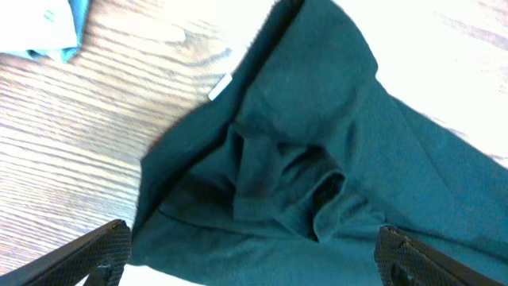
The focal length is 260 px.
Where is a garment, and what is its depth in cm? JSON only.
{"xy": [304, 162], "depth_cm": 23.3}
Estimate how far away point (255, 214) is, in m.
0.23
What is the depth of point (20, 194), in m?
0.22
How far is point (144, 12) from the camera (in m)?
0.21
